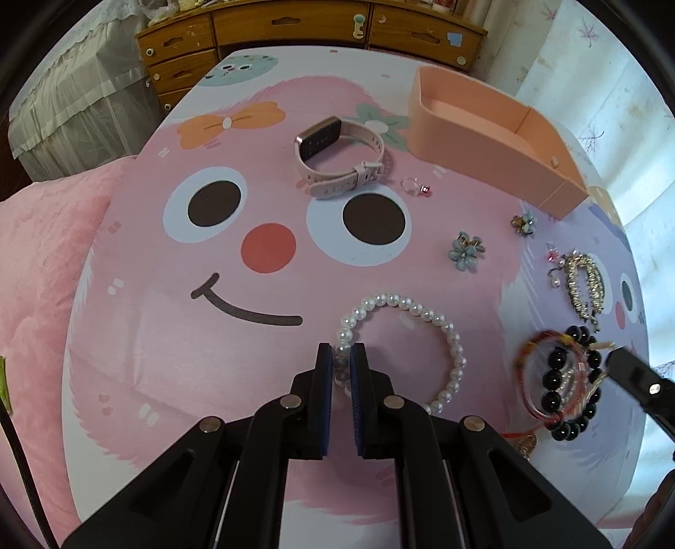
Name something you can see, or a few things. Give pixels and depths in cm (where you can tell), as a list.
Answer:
- pink smartwatch [337, 156]: 18.3 cm
- white pearl bracelet [438, 323]
- cartoon table mat [168, 338]: 13.0 cm
- gold hair comb [586, 283]
- small ring [416, 186]
- wooden dresser [295, 25]

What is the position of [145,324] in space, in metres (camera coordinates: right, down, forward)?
(-0.121, 0.024, 0.132)

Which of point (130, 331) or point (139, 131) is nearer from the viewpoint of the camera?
point (130, 331)

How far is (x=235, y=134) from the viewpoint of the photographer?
7.42 inches

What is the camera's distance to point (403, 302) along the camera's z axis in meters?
0.144

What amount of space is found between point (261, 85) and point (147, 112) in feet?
3.423

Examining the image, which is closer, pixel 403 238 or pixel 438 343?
pixel 438 343

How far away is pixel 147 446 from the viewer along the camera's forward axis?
10.6 centimetres

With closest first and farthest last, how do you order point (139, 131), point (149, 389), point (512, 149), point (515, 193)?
1. point (149, 389)
2. point (512, 149)
3. point (515, 193)
4. point (139, 131)

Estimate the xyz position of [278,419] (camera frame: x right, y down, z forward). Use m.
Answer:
(-0.017, 0.040, 0.069)

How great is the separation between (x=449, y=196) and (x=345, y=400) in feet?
0.524

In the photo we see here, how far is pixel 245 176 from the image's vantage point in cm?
17.1

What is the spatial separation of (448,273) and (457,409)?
0.084 m

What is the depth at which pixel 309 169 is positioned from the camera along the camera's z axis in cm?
15.4

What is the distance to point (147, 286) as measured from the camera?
140 millimetres

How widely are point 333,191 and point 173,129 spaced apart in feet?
0.650

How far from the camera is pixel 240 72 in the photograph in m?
0.237

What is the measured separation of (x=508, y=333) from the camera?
0.470 ft
